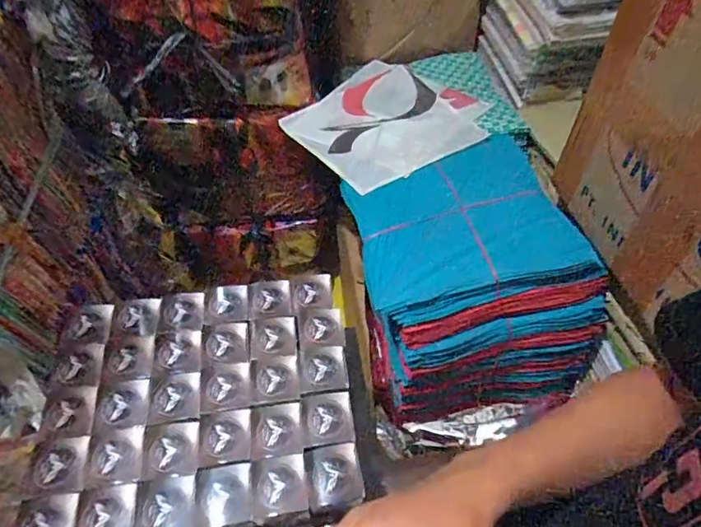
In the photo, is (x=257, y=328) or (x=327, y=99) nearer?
(x=257, y=328)

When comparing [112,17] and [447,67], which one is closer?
[112,17]

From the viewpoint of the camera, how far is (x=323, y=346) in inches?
24.47

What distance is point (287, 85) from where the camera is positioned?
103.9 cm

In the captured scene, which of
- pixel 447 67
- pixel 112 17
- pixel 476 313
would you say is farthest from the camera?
pixel 447 67

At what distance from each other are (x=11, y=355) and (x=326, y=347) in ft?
1.552

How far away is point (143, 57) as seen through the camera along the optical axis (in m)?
1.005

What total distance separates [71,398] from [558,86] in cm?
107.2

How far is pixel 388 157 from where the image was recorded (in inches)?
38.48

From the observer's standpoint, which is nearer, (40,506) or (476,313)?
(40,506)

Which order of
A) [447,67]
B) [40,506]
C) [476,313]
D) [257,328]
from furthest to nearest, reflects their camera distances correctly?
[447,67], [476,313], [257,328], [40,506]

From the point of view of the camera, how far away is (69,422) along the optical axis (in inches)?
21.80

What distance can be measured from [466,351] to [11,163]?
817 millimetres

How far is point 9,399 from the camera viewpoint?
0.684 meters

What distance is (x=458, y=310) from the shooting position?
0.786 metres

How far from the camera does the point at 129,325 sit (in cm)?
63.8

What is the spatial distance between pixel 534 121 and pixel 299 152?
57.0 centimetres

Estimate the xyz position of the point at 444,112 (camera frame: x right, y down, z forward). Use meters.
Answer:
(0.207, -0.332, 1.053)

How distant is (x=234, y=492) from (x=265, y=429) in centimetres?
7.1

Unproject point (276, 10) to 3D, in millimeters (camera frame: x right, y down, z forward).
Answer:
(-147, -498, 943)

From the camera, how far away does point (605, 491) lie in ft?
1.166

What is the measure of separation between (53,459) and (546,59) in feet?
3.491

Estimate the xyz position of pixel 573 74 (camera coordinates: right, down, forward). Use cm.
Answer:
(47.4, -40.3, 102.1)
